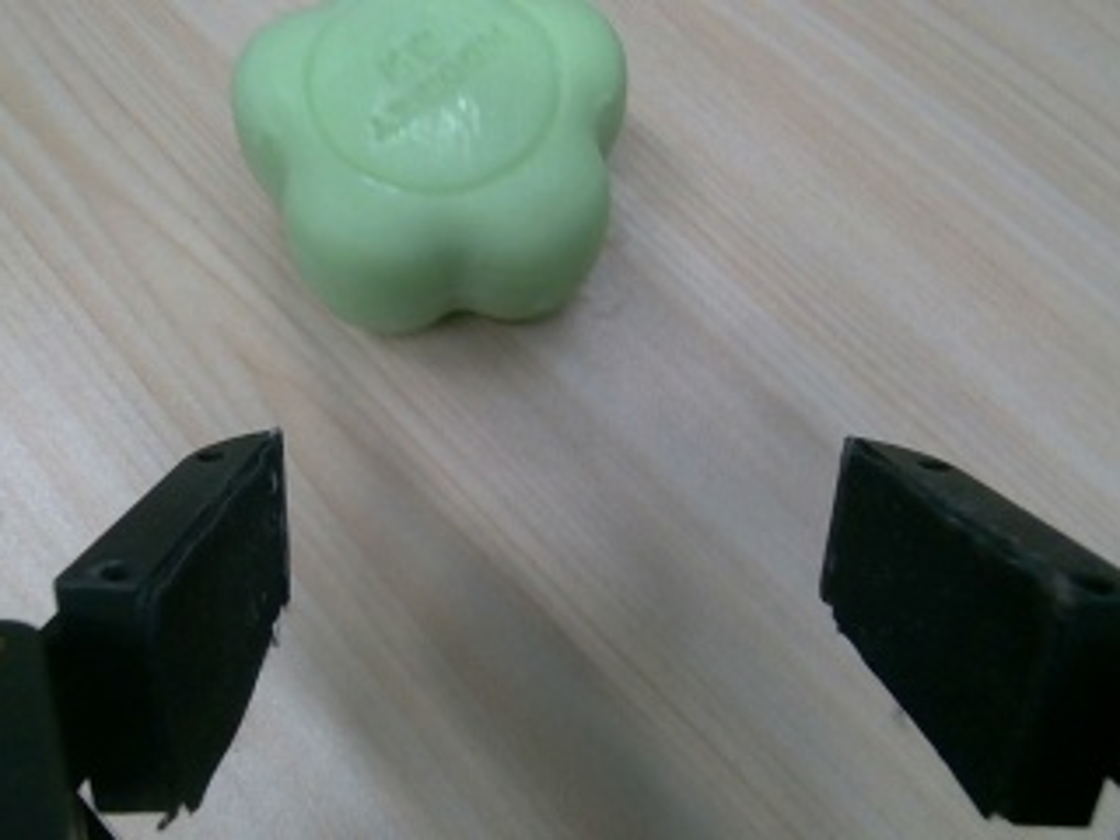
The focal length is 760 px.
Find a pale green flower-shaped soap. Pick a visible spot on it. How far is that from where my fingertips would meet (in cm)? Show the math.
Where the fingertips would meet: at (541, 463), depth ≈ 11.2 cm
Pale green flower-shaped soap: at (428, 110), depth ≈ 11.4 cm
Forward = object depth − fingertip depth = 11.4 − 11.2 = 0.2 cm
Right of the fingertips ≈ -1.7 cm
Down from the fingertips ≈ -5.3 cm
Distance = √(forward² + right² + down²) = √(0.2² + (-1.7)² + (-5.3)²) = 5.6 cm
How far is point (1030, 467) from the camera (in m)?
0.14
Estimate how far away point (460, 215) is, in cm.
11.2
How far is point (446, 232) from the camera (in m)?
0.11
